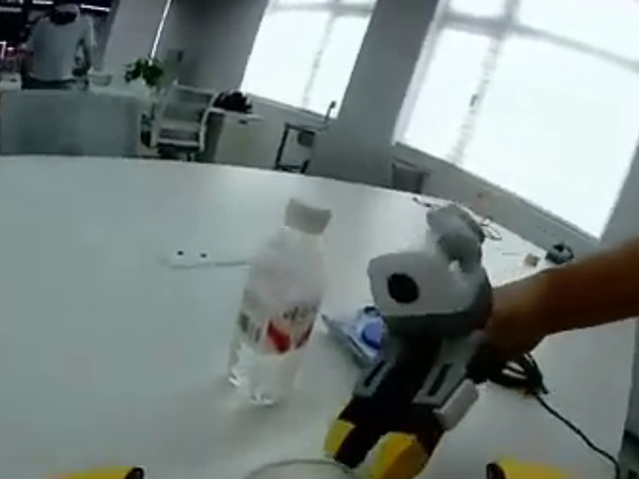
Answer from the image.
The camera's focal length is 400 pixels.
Query: What's the distance from my viewpoint to the white round desk at x=21, y=301, in m? No need to be exact.
Result: Around 0.3 m.
Query: What's the distance from my viewpoint to the red label at x=280, y=339, in m? No need to be exact.
Result: Around 0.3 m.
Query: What's the distance from my viewpoint to the spot at pixel x=246, y=105, in m? No need to be exact.
Result: Around 3.6 m.
Query: What's the distance from my viewpoint to the spot at pixel x=434, y=183, in m? No need to be exact.
Result: Around 2.8 m.
Query: What's the distance from my viewpoint to the spot at pixel x=274, y=52, in m? No need to be exact.
Result: Around 4.2 m.
